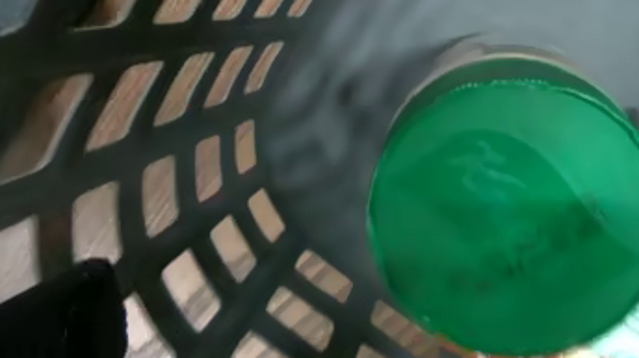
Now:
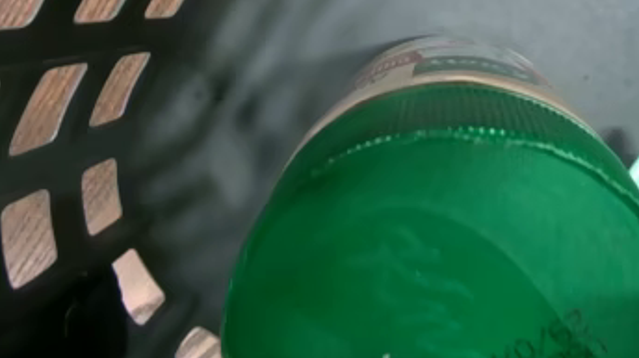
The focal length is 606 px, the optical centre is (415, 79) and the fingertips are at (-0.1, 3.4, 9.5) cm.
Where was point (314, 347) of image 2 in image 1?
[424, 219]
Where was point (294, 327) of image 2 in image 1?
[412, 204]
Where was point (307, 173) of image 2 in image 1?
[422, 106]
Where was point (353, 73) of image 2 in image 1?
[431, 60]
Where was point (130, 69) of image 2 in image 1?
[271, 53]
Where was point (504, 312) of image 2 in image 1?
[545, 196]
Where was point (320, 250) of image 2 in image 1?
[430, 155]
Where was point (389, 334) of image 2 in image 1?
[472, 211]
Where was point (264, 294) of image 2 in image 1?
[395, 182]
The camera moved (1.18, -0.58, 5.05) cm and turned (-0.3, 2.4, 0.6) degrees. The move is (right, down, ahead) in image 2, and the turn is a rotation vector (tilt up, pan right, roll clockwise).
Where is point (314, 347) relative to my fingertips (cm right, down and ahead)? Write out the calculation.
In image 1: (424, 219)
Lens distortion: small
Corrected for the turn = (424, 219) rotated by (0.3, -2.4, -0.6) degrees = (400, 216)
Parallax in y = 216 - 347 = -131 px
Pixels from centre = 216 - 79 = 137 px
Depth = (focal length × move down - pixels from centre × move ahead) / parallax = (606 × (-0.58) - 137 × 5.05) / (-131) = (-351.48 - 691.85) / (-131) = -1043.33 / (-131) = 8.0 cm
Right of the camera = (x - centre x) × depth / focal length = (314 - 415) × 8.0 / 606 = -1.3 cm
Down from the camera = (y - centre y) × depth / focal length = (347 - 79) × 8.0 / 606 = 3.5 cm
Offset = (right, down, depth) - fingertips = (-1.3, 3.5, 8.0) - (-0.1, 3.4, 9.5) = (-1.2, 0.1, -1.5) cm
Would the fingertips close on that exact spot? yes
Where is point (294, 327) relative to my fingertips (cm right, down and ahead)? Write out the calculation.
In image 1: (412, 204)
Lens distortion: small
Corrected for the turn = (412, 204) rotated by (0.3, -2.4, -0.6) degrees = (388, 201)
Parallax in y = 201 - 327 = -126 px
Pixels from centre = 201 - 79 = 122 px
Depth = (focal length × move down - pixels from centre × move ahead) / parallax = (606 × (-0.58) - 122 × 5.05) / (-126) = (-351.48 - 616.1) / (-126) = -967.58 / (-126) = 7.7 cm
Right of the camera = (x - centre x) × depth / focal length = (294 - 415) × 7.7 / 606 = -1.5 cm
Down from the camera = (y - centre y) × depth / focal length = (327 - 79) × 7.7 / 606 = 3.2 cm
Offset = (right, down, depth) - fingertips = (-1.5, 3.2, 7.7) - (-0.1, 3.4, 9.5) = (-1.4, -0.2, -1.8) cm
Would the fingertips close on that exact spot? yes
